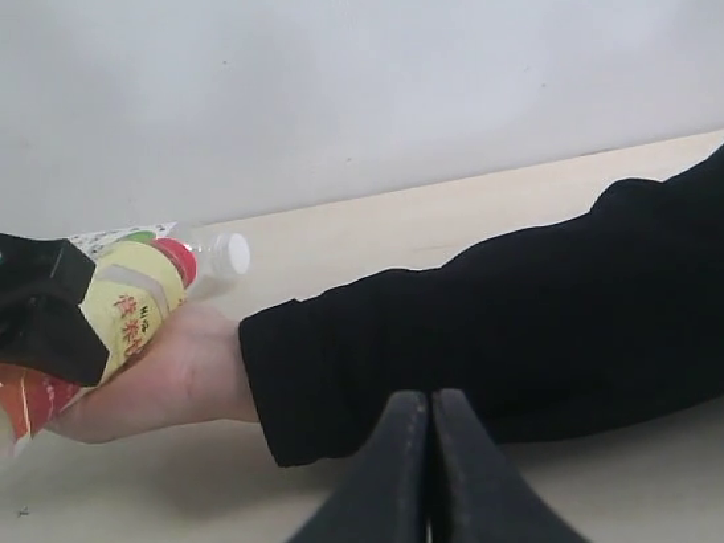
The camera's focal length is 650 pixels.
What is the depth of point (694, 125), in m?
0.701
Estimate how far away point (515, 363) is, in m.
0.297
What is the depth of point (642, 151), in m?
0.677
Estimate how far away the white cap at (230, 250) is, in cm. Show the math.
Actual span ≈ 3.9 cm
Edge pixels: (230, 233), (230, 278)
Apparent span = 278 - 233 = 45 px
Depth = focal length * actual span / apparent span = 650 * 3.9 / 45 = 56.3 cm
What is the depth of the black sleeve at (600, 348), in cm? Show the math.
Actual span ≈ 10.0 cm
Edge pixels: (545, 228), (634, 421)
Apparent span = sqrt((634 - 545)^2 + (421 - 228)^2) = 213 px
Depth = focal length * actual span / apparent span = 650 * 10.0 / 213 = 30.5 cm
